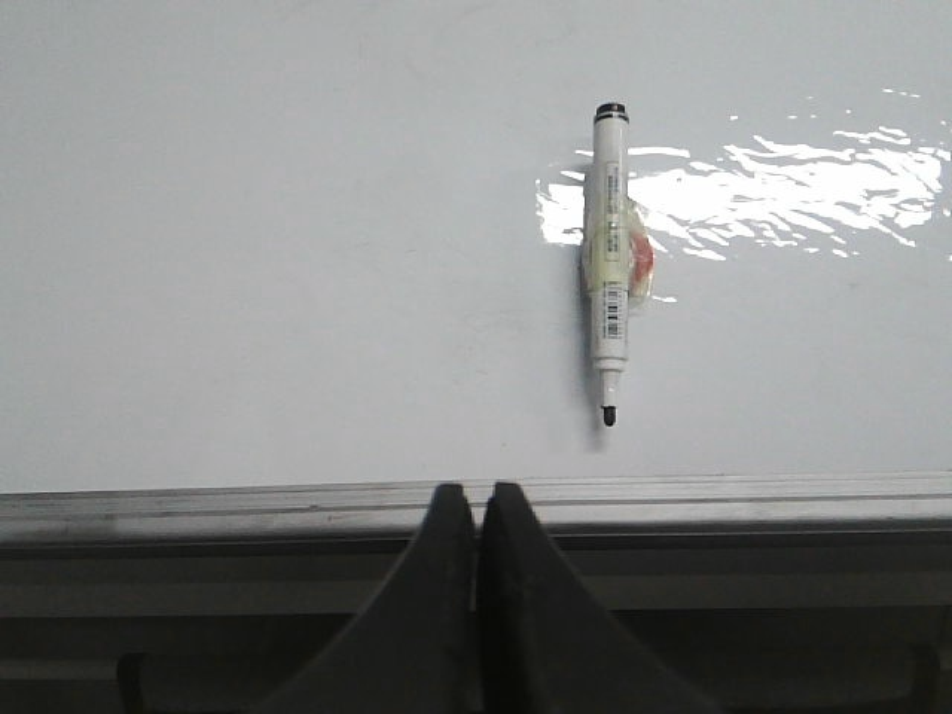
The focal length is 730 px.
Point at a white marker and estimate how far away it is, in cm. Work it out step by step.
Pixel: (606, 252)
Endpoints: (608, 104), (608, 424)
Size in the image = 424 - 104 = 320 px
True size ≈ 13.4 cm
Depth = focal length * true size / size in the image = 730 * 13.4 / 320 = 30.6 cm
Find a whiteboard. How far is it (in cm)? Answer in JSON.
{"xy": [292, 216], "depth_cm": 33.3}
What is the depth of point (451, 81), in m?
0.353
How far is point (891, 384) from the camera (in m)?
0.299
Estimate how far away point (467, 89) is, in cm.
35.1
